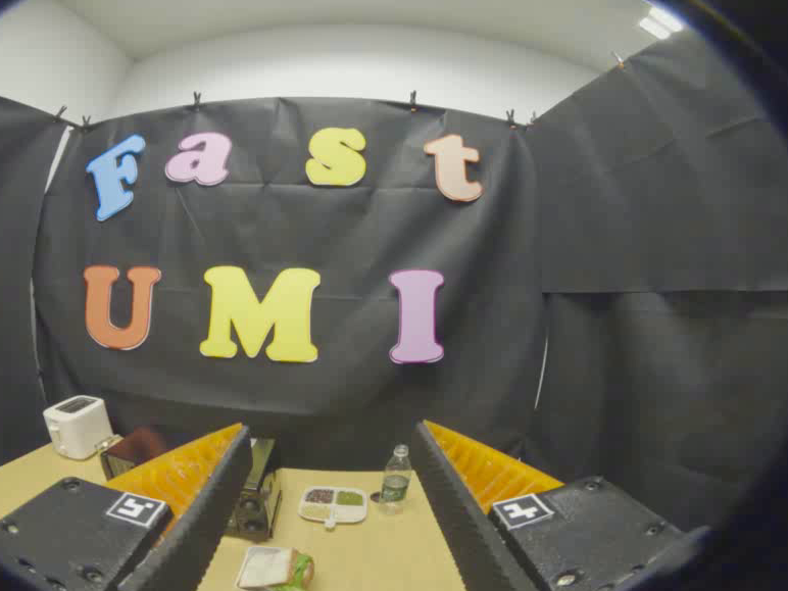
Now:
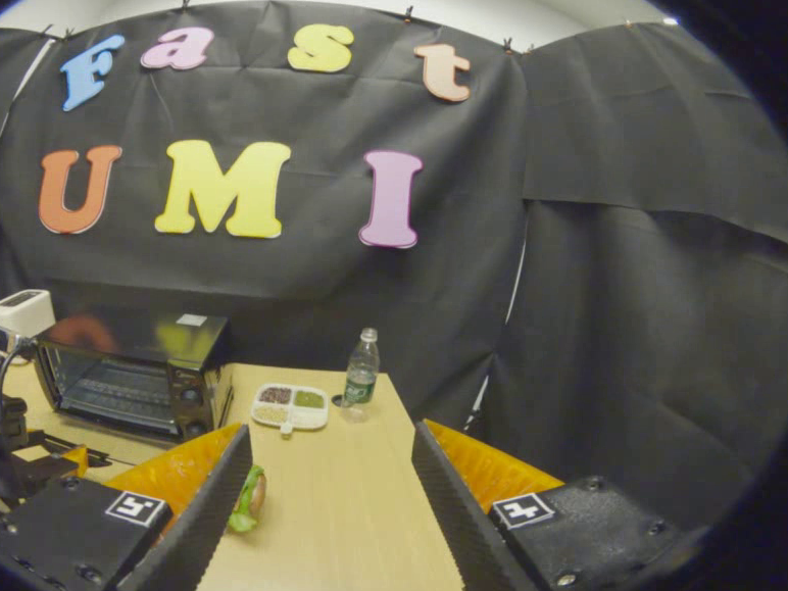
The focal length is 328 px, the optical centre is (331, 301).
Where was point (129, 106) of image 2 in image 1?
[161, 224]
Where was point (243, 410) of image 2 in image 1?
[291, 509]
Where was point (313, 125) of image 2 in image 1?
[338, 246]
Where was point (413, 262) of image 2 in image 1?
[443, 369]
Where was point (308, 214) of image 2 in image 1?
[341, 338]
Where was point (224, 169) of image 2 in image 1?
[259, 297]
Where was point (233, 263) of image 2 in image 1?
[275, 384]
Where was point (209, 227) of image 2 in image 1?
[251, 352]
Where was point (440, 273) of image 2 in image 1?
[468, 375]
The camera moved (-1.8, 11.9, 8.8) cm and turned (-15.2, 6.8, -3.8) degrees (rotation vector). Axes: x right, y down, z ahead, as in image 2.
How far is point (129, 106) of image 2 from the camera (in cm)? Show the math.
Same point in image 1: (161, 224)
Lens distortion: too large to triangulate
Estimated depth ≈ 66.0 cm
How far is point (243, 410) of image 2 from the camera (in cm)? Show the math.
Same point in image 1: (291, 509)
Lens distortion: too large to triangulate
Estimated depth ≈ 63.3 cm
